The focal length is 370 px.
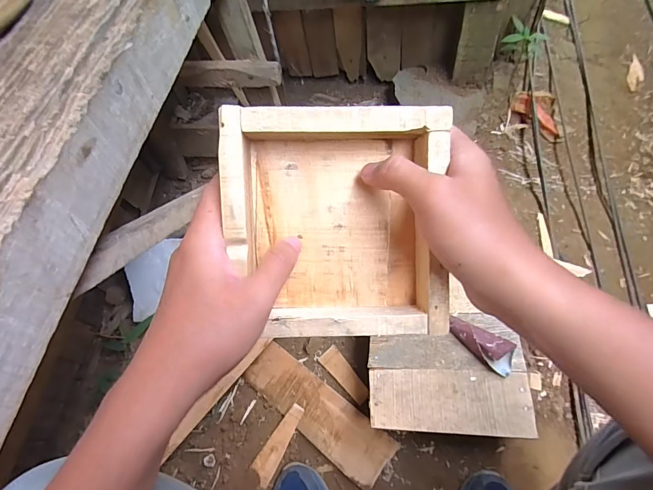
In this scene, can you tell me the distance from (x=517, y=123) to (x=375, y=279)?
0.933 metres

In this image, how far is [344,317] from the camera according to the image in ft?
0.817

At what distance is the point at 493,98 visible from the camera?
1019mm

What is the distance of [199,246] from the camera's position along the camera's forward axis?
22.4 cm

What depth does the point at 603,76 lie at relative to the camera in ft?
3.381

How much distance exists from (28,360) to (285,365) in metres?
0.510

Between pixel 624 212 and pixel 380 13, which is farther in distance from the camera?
pixel 380 13

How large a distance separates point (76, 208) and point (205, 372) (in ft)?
0.653

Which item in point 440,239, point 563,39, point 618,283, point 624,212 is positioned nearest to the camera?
point 440,239

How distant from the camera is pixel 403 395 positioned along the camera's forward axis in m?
0.564

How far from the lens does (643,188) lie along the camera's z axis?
89.3 centimetres

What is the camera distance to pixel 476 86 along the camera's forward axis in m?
1.011

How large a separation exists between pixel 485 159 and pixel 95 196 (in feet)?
1.033

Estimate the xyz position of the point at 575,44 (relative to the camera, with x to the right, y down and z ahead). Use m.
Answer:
(0.745, -0.598, 1.104)

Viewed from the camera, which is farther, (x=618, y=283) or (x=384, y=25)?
(x=384, y=25)

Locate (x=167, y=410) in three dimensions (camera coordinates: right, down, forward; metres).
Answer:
(-0.083, 0.086, 0.193)

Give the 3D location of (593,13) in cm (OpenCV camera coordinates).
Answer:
(83.6, -72.4, 115.7)

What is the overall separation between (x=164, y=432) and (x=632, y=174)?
1139mm

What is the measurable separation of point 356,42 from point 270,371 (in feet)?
2.960

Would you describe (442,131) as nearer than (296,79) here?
Yes

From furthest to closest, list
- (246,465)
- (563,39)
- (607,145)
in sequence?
1. (563,39)
2. (607,145)
3. (246,465)

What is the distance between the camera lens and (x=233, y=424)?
70.2 centimetres

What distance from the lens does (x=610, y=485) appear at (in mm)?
252
